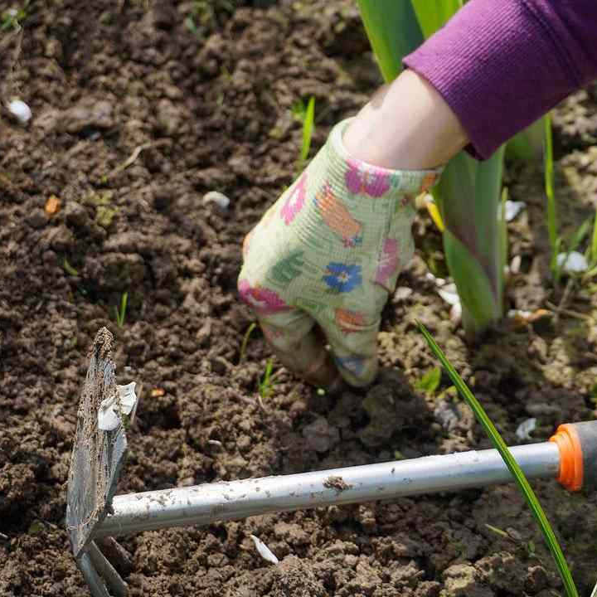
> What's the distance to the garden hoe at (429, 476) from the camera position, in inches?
About 24.0 inches.
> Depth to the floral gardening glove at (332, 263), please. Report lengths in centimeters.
About 65.0 centimeters.
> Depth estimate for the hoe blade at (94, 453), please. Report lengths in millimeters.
About 587 millimeters.
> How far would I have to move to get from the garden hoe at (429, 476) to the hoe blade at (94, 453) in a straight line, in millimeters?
About 144 millimeters.
